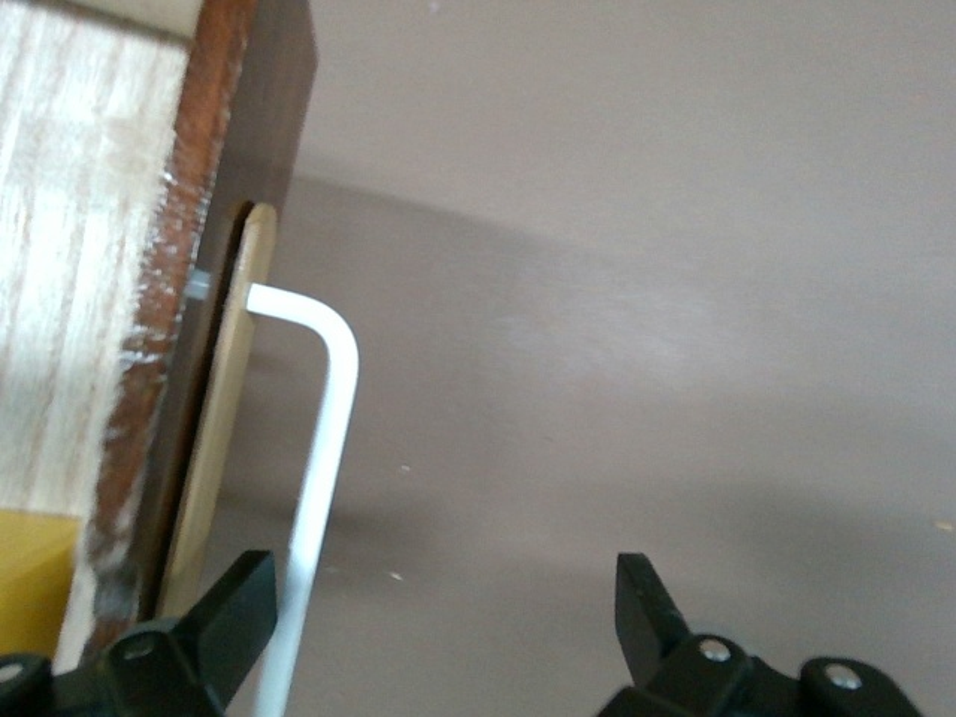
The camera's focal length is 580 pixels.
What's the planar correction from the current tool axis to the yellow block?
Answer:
Left: 4.2 inches / up: 0.6 inches.
